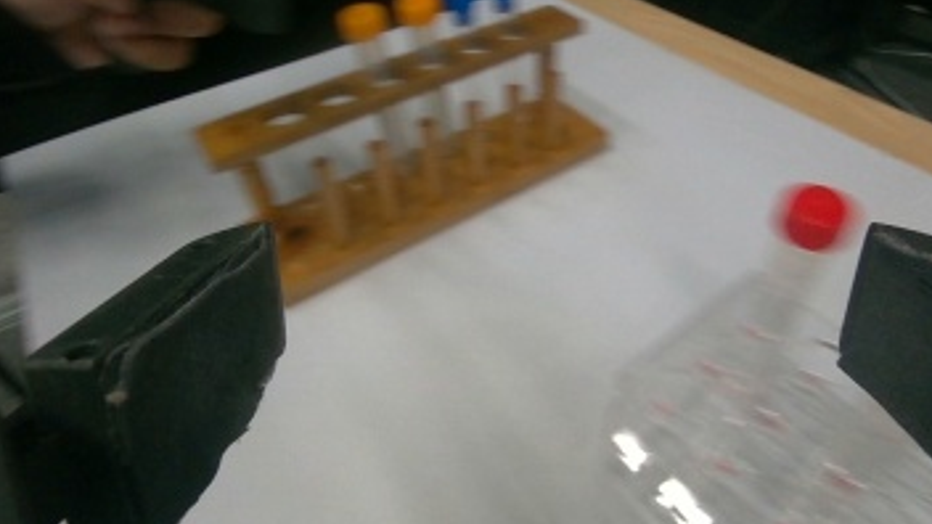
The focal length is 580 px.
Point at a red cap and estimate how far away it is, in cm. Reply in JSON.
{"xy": [816, 207], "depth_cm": 17.5}
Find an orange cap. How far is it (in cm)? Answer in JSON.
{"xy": [361, 19], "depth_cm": 29.4}
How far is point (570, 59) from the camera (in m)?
0.51
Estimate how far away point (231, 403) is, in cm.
7.4
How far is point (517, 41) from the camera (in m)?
0.35
